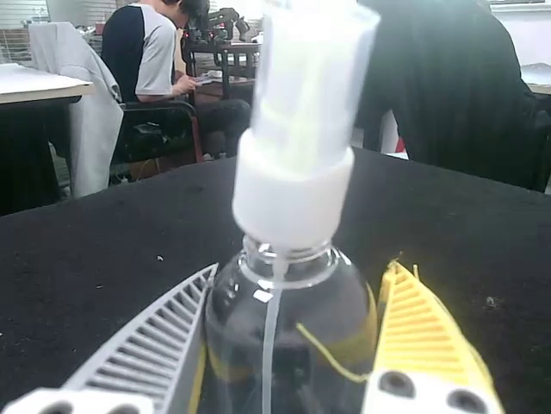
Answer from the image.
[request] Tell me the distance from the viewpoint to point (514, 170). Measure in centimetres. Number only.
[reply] 75.8
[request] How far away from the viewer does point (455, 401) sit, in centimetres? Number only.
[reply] 7.3
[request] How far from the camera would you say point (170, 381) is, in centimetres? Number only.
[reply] 8.4
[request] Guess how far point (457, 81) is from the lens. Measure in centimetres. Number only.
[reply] 66.4
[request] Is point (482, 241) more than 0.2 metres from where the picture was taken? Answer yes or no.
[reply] Yes
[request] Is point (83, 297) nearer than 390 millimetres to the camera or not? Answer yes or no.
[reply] Yes
